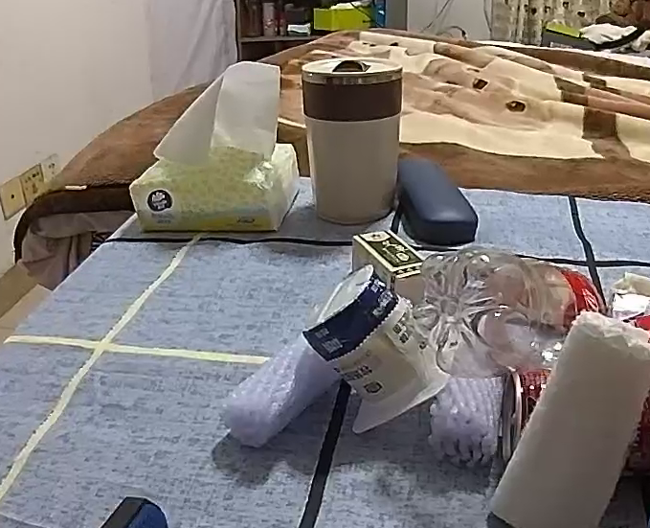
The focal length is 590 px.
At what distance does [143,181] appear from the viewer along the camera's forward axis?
0.503m

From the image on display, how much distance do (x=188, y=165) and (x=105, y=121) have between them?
4.678ft

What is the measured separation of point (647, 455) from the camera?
22.4cm

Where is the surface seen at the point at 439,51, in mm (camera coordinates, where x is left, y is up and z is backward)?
(-284, 563, -1457)

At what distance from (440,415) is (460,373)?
0.070 ft

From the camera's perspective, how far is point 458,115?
3.180 ft

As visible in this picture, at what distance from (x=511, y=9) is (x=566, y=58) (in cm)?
102.9

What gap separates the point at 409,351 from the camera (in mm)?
272

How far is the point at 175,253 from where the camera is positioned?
1.564ft

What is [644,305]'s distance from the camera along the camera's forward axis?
0.284 metres

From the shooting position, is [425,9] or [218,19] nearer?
[218,19]

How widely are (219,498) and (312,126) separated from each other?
1.048ft

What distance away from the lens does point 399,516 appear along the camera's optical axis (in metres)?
0.243

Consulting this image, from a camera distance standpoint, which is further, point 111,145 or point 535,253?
point 111,145

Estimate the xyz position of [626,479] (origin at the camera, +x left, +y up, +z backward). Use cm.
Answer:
(-14.4, -10.3, -24.4)

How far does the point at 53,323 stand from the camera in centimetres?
39.6

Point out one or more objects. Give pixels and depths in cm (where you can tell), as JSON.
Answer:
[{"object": "white paper roll", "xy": [574, 428], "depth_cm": 20.9}, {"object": "crushed clear bottle", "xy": [483, 313]}]
